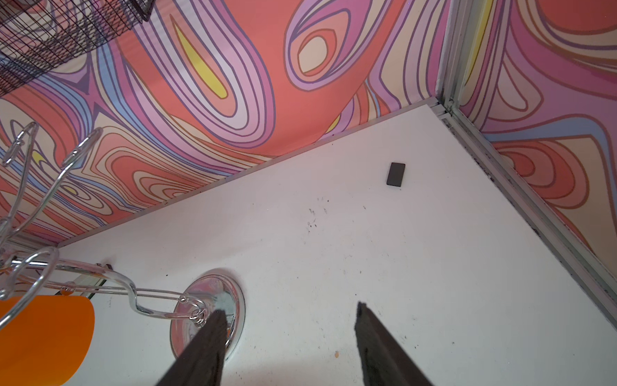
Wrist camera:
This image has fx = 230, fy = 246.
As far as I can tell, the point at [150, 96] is 431 mm from the camera.
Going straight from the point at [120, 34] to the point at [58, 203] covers 509 mm.
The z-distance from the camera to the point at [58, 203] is 571 mm.
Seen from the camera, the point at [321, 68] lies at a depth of 464 mm.
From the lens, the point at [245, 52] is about 413 mm away.
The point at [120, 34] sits 350 mm from the camera.
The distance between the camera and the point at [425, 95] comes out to 564 mm.
